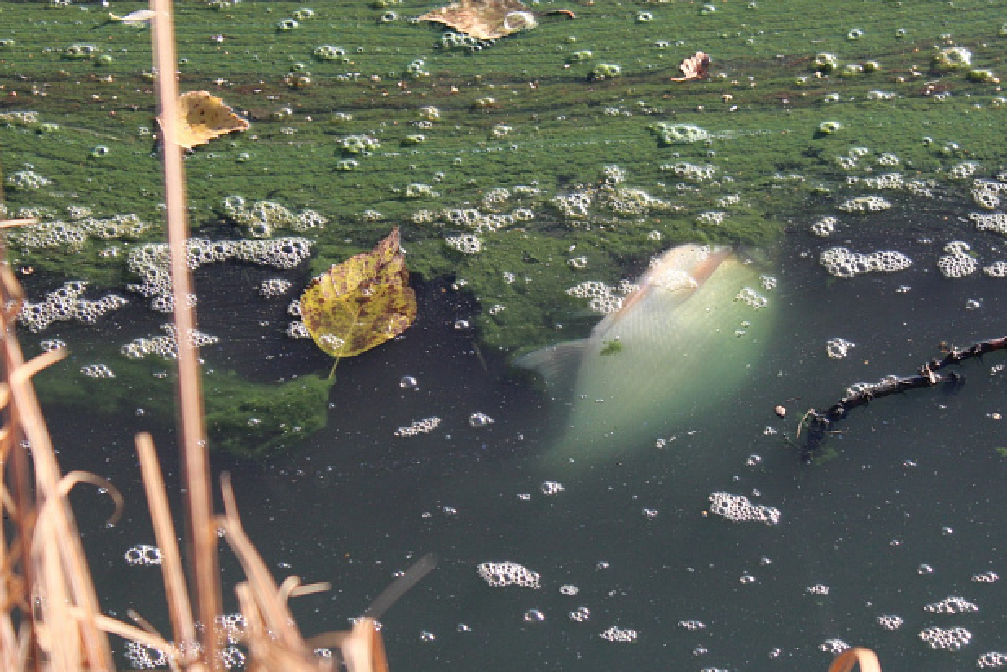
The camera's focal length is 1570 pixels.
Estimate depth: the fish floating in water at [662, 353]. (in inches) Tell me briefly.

Somewhere near 27.0in.

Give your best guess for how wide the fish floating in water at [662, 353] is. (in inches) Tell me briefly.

Maybe 2.4in.

